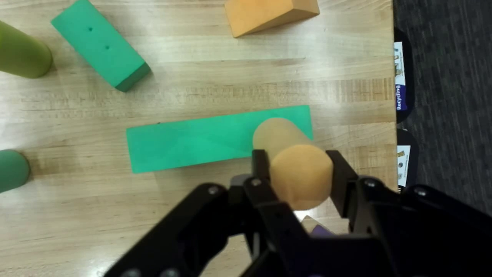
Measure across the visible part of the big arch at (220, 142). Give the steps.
True size ≈ 3.6 cm
Edge pixels: (217, 116), (223, 160)
Size in the image = √((223 - 217)² + (160 - 116)²) = 44 px
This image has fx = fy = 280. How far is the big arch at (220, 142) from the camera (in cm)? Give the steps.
Distance = focal length × true size / size in the image = 280 × 3.6 / 44 = 22.9 cm
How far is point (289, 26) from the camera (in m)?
0.312
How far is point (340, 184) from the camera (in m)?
0.144
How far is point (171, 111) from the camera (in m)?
0.296
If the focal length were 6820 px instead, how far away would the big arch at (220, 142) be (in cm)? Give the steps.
Distance = focal length × true size / size in the image = 6820 × 3.6 / 44 = 558.0 cm
